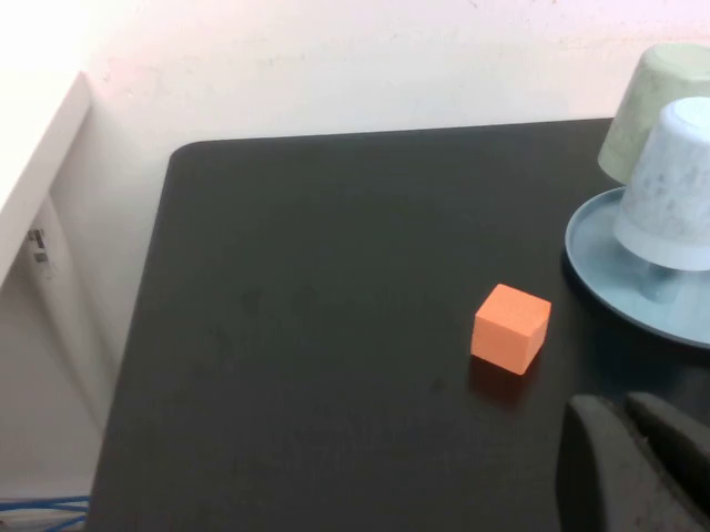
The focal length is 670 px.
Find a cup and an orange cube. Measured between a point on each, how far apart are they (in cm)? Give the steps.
Cup: pixel (661, 224), depth ≈ 39.8 cm
Orange cube: pixel (511, 318), depth ≈ 39.1 cm
Difference in the image plane ≈ 10.4 cm
Depth difference = 39.8 - 39.1 = 0.7 cm
Total distance = sqrt(difference in the image plane^2 + depth difference^2) = sqrt(10.4^2 + 0.7^2) = 10.4 cm
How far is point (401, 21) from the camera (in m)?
0.559
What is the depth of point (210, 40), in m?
0.557
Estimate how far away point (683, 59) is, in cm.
42.0
